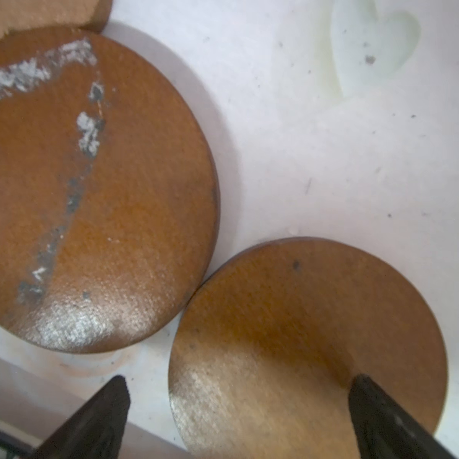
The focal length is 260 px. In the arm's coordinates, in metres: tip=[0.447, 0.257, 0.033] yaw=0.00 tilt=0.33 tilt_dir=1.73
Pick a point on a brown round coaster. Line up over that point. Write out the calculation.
Brown round coaster: pixel (306, 314)
Where the gripper would land: (237, 374)
Error right in the image ≈ 0.027 m
Error up in the image ≈ 0.023 m
Image right, in the arm's axes = (cos(yaw), sin(yaw)) = (cos(0.00), sin(0.00)) = (1.000, 0.000)
Image up, in the arm's axes = (-sin(yaw), cos(yaw)) = (0.000, 1.000)
Move = error right × image right + error up × image up = 0.027 × (1.000, 0.000) + 0.023 × (0.000, 1.000) = (0.027, 0.023) m
Target = tip + move = (0.447, 0.257) + (0.027, 0.023) = (0.474, 0.280) m
Length of the move = √(0.027² + 0.023²) = 0.035 m
Lined up before moving (within 0.02 m)? 0.035 ≥ 0.02, so no
